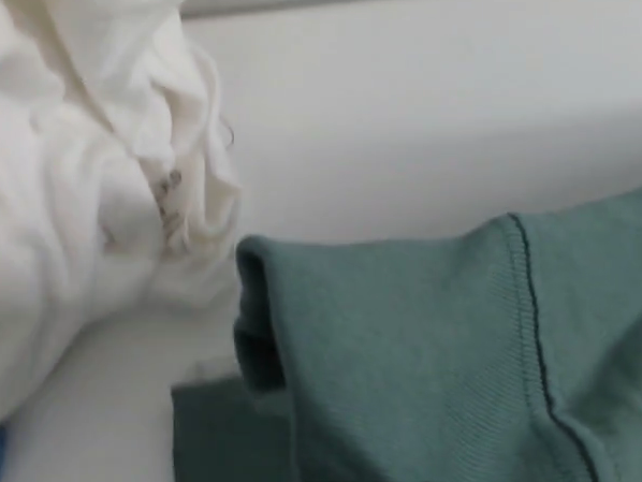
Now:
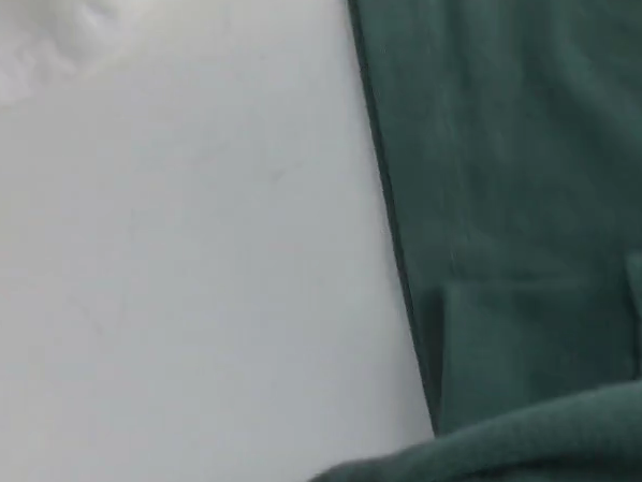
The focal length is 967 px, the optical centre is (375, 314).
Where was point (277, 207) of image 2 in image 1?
out of view
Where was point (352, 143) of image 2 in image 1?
out of view
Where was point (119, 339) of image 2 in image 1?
out of view
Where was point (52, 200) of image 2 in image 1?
out of view
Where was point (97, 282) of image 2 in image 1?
out of view
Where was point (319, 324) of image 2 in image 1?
out of view
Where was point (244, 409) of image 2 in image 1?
out of view
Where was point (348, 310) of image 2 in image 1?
out of view
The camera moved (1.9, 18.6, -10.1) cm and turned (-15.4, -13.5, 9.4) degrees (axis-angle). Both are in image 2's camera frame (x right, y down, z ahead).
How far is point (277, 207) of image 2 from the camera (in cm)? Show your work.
In image 1: out of view, so can't triangulate
Depth ≈ 31.4 cm
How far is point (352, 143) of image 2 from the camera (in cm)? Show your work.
In image 1: out of view, so can't triangulate
Depth ≈ 30.9 cm
